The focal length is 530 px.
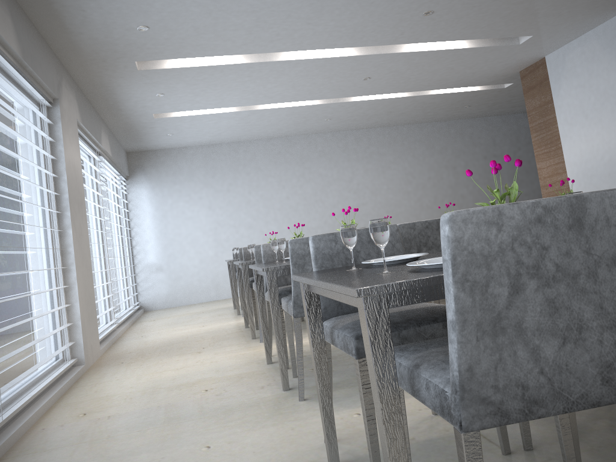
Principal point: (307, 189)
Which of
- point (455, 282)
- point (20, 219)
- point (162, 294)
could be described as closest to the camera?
point (455, 282)

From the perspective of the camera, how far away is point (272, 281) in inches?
109

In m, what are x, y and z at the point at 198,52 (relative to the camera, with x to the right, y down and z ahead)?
(-0.97, -1.20, 4.67)

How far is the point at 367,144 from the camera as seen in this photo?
30.2ft

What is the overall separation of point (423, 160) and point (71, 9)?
6874 mm

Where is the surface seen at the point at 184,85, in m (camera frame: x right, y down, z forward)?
(-1.28, -1.07, 5.53)

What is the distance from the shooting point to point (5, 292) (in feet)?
9.98

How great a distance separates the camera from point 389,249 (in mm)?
2083

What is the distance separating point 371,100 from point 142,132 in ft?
10.4

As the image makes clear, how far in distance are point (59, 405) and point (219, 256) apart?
213 inches

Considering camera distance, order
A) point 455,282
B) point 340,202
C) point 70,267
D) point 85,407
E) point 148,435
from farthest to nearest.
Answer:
point 340,202 → point 70,267 → point 85,407 → point 148,435 → point 455,282

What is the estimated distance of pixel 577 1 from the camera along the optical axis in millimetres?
4733

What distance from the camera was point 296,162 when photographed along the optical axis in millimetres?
8932

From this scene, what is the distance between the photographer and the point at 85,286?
14.3 ft

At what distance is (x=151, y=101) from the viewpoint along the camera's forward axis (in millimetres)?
5901

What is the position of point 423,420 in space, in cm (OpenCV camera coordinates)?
(44, 89, 204)

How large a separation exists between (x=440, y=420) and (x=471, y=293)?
131 centimetres

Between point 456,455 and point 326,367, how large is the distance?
49 cm

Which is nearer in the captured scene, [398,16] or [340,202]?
[398,16]

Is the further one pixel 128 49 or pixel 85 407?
pixel 128 49

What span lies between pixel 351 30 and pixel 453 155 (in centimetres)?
539

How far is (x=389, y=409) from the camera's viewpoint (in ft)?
3.60

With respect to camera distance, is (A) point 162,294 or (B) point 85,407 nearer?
(B) point 85,407
